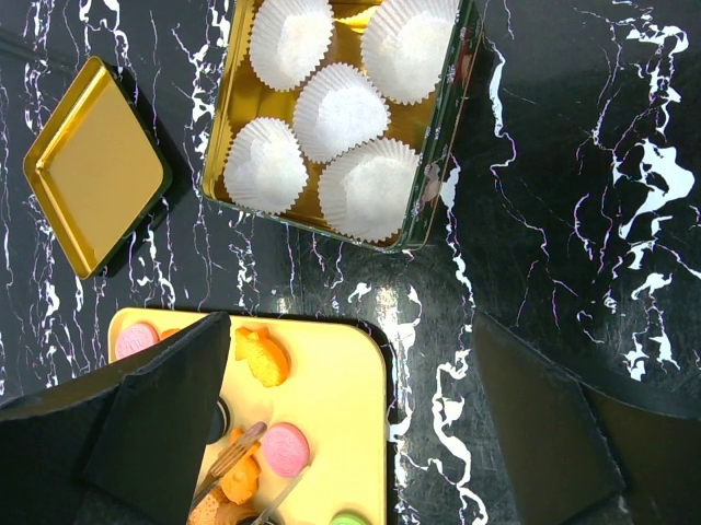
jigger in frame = no
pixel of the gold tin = <433, 208>
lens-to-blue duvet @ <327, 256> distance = not in the image
